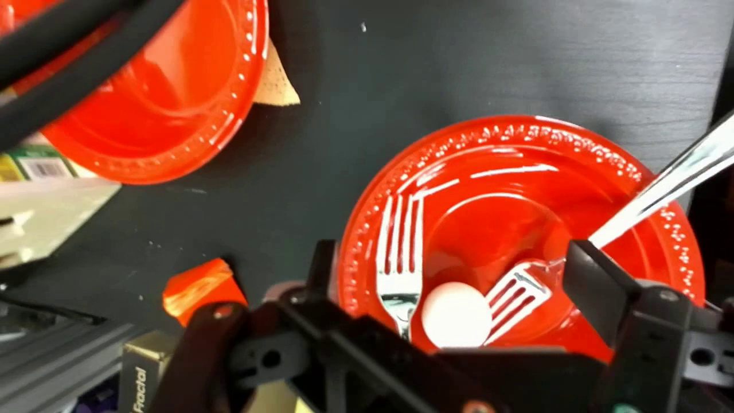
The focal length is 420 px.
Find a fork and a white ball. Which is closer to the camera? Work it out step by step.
Fork: at (637, 210), depth ≈ 17.7 cm
White ball: at (457, 314), depth ≈ 24.2 cm
Comparison: 17.7 < 24.2
Closer to the camera: fork
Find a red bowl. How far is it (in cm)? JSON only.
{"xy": [494, 230], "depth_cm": 25.1}
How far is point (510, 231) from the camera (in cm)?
25.0
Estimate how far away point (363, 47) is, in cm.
26.0
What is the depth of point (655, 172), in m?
0.236
